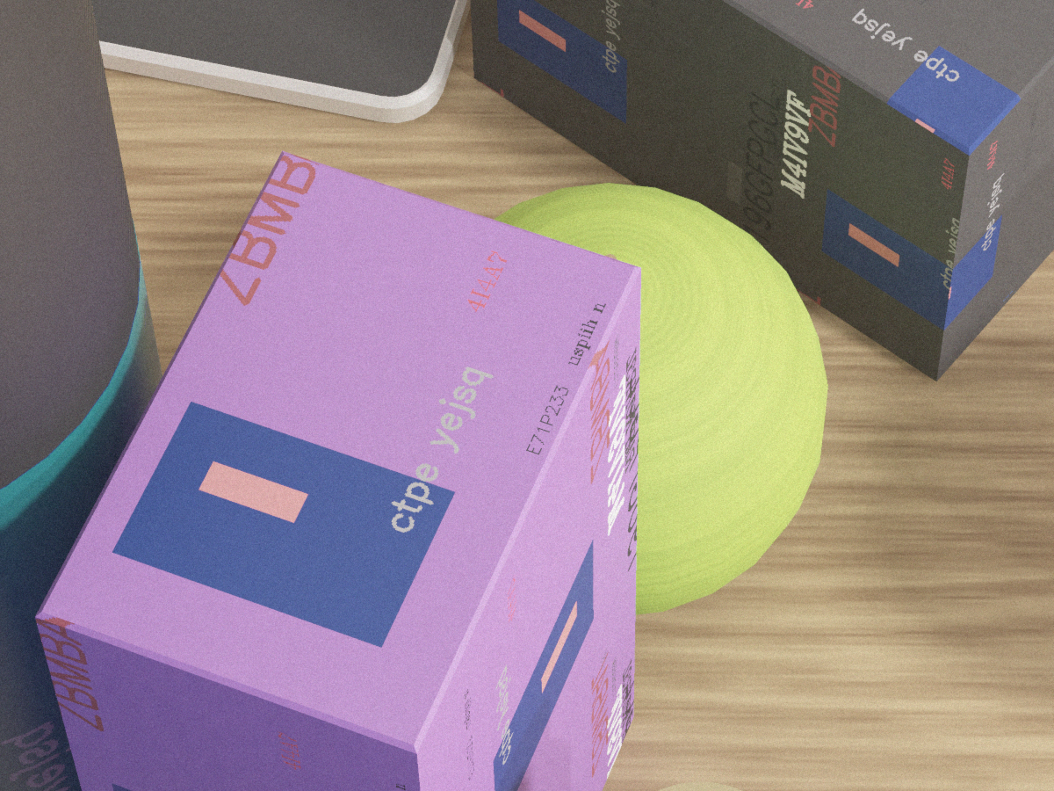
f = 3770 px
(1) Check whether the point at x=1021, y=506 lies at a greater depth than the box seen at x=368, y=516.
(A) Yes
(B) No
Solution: A
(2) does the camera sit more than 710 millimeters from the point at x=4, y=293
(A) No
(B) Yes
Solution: A
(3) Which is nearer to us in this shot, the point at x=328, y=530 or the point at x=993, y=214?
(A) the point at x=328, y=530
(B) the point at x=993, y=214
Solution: A
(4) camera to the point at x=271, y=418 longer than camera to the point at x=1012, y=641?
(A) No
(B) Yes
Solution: A
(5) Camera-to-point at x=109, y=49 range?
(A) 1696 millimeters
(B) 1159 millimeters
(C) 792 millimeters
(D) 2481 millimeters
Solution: C
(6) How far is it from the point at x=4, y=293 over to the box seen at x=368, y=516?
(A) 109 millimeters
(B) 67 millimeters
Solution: B
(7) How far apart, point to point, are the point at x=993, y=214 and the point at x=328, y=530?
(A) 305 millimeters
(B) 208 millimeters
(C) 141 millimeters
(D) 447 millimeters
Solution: B
